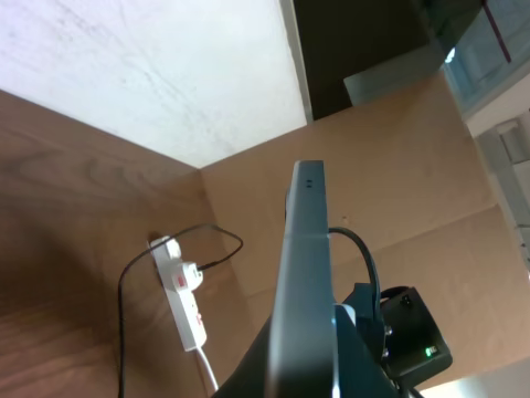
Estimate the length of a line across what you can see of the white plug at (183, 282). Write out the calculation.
Physical size: about 19.7 cm
Edges: (170, 241), (203, 343)
Size in the image = sqrt((203 - 170)^2 + (343 - 241)^2) = 107 px
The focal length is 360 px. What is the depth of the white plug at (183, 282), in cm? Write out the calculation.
Depth = focal length * physical size / size in the image = 360 * 19.7 / 107 = 66.3 cm
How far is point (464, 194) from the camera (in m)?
0.995
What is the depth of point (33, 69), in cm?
42.7
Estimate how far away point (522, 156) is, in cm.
300.6
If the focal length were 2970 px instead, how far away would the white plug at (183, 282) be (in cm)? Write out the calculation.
Depth = focal length * physical size / size in the image = 2970 * 19.7 / 107 = 546.8 cm
